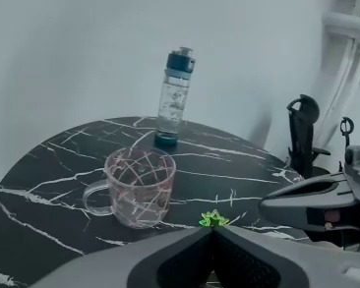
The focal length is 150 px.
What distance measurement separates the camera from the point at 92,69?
53.3cm

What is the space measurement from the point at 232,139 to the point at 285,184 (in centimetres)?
27.9

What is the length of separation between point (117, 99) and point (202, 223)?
0.605 m

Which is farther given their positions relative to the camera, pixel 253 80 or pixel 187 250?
pixel 253 80

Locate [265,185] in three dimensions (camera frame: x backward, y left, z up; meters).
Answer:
(-0.338, -0.223, -0.110)

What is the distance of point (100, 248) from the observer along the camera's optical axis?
0.164 meters

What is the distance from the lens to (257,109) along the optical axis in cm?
111.0

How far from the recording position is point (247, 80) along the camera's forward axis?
0.922 metres

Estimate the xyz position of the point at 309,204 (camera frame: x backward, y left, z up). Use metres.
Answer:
(-0.094, -0.112, -0.055)

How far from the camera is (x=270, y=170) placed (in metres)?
0.409

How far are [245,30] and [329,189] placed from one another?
994mm

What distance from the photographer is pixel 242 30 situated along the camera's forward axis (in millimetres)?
708

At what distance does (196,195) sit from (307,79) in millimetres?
1901

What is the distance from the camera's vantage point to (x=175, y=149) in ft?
1.410

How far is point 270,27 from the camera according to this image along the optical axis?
2.490 ft

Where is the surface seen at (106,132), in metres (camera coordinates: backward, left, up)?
(-0.450, 0.225, 0.037)

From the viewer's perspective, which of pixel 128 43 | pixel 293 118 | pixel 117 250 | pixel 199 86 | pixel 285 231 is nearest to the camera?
pixel 117 250

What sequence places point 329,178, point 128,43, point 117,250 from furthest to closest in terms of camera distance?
1. point 128,43
2. point 329,178
3. point 117,250

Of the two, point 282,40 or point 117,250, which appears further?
point 282,40

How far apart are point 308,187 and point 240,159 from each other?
31.3 centimetres

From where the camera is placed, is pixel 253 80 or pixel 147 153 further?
pixel 253 80

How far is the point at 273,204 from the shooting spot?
13.0 centimetres

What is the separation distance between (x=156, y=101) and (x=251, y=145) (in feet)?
1.595
